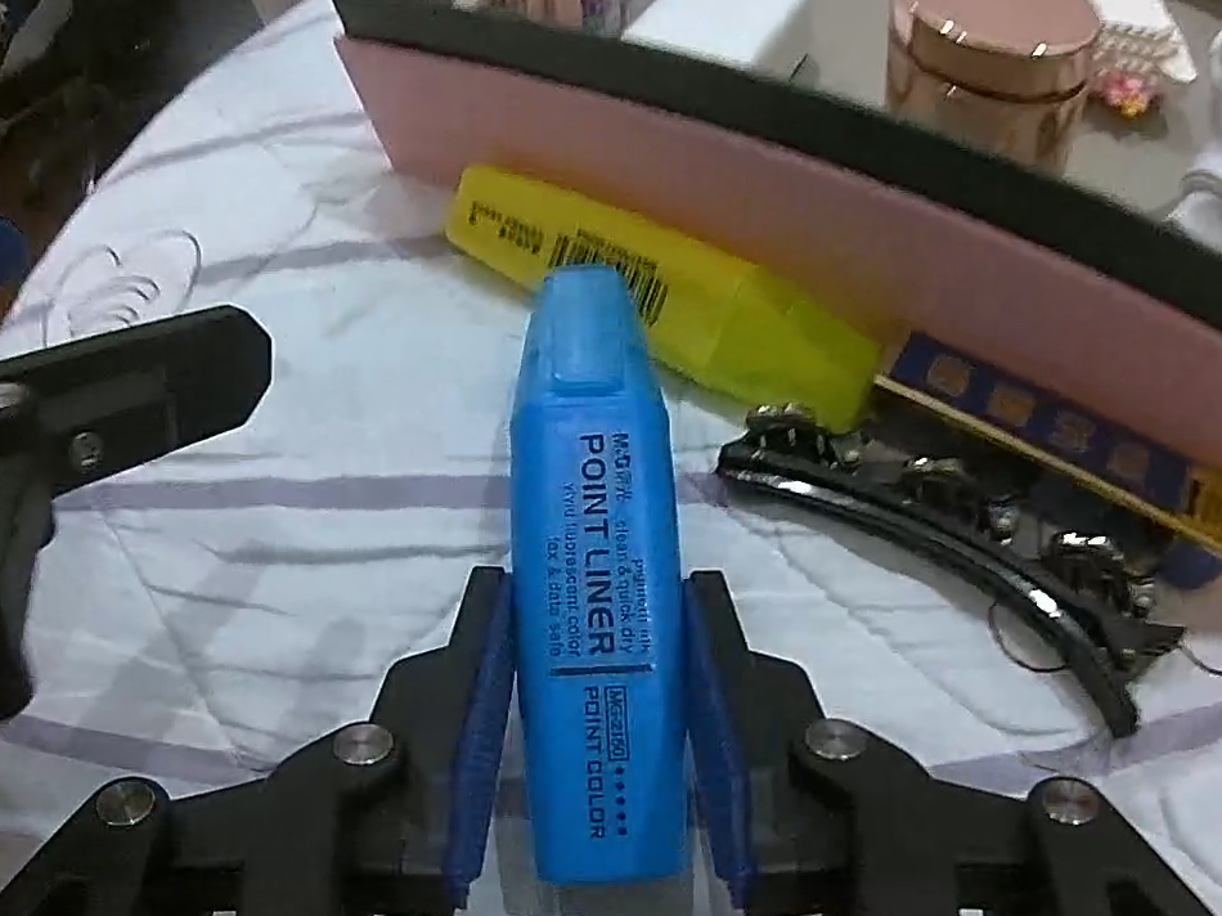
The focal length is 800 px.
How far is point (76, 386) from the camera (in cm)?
8.6
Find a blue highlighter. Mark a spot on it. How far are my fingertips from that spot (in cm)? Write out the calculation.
Where the fingertips would meet: pixel (597, 616), depth ≈ 12.9 cm
Blue highlighter: pixel (594, 488), depth ≈ 11.9 cm
Ahead = object depth - fingertip depth = 11.9 - 12.9 = -1.0 cm
Right of the fingertips ≈ -0.1 cm
Down from the fingertips ≈ -2.3 cm
Straight-line distance = √(ahead² + right² + down²) = √((-1.0)² + (-0.1)² + (-2.3)²) = 2.5 cm
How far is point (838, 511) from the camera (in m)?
0.137
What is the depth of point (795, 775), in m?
0.073
